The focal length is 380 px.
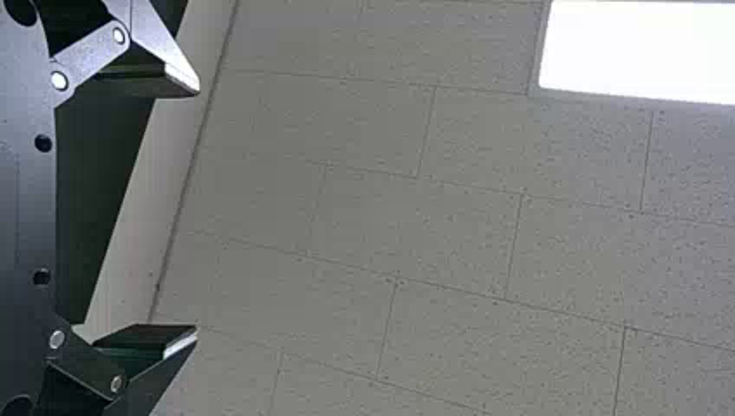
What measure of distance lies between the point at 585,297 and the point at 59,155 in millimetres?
1334

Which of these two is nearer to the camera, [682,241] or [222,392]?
[682,241]

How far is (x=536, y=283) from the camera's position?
3.273 ft

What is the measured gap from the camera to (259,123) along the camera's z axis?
127.6cm

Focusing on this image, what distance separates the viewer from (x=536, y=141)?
3.472ft

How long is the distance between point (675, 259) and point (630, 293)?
0.460 ft

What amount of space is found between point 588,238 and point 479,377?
0.47 meters

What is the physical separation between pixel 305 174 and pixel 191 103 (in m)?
0.47

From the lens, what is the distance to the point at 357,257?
3.679ft

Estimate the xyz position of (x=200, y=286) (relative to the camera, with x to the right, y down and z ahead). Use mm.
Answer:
(-556, 248, 1226)

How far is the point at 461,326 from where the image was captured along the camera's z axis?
1023 millimetres

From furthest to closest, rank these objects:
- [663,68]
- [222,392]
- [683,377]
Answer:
[222,392], [663,68], [683,377]

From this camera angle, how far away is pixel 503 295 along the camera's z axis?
1.01 meters

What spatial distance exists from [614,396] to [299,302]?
86.9cm

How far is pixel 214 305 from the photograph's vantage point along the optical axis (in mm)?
1204

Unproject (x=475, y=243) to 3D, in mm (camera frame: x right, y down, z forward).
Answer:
(299, 90, 1051)

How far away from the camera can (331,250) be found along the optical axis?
114.3cm

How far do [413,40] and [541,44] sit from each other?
0.39 meters

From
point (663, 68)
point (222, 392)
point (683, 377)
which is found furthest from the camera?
point (222, 392)

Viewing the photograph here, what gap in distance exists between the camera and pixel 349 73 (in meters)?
1.23

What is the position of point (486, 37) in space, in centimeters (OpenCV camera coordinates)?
(35.9, -53.6, 114.2)

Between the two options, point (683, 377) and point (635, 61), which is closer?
point (683, 377)

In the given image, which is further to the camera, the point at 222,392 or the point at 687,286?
the point at 222,392
